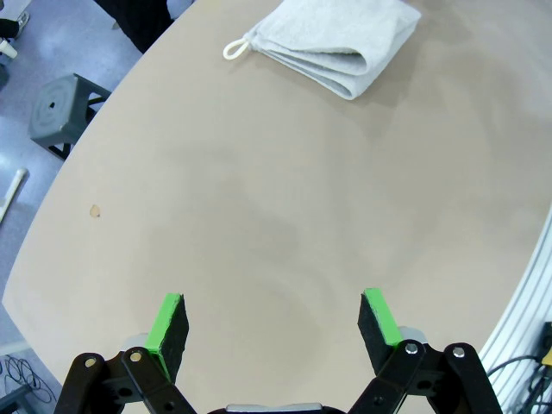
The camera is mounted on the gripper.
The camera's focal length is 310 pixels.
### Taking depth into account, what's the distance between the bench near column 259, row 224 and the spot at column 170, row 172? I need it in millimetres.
126 mm

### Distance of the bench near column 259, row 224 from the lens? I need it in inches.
13.4 in

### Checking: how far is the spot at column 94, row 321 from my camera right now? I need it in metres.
0.344 m

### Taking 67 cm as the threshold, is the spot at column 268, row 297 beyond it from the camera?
nope

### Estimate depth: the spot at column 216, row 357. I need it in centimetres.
32.4 cm

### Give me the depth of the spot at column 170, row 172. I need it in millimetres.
360 mm

